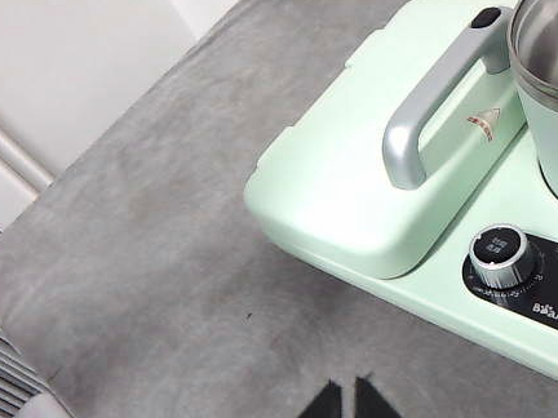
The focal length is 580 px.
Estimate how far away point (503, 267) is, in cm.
32.0
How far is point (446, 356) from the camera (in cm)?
38.6
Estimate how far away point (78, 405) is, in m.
0.52
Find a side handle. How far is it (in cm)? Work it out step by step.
Position in the image: (482, 40)
Edge pixels: (389, 174), (509, 9)
Size in pixels = sqrt((509 - 389)^2 + (174 - 9)^2) = 204 px
Actual size: about 13.0 cm
Depth = focal length * actual size / size in pixels = 580 * 13.0 / 204 = 37.0 cm
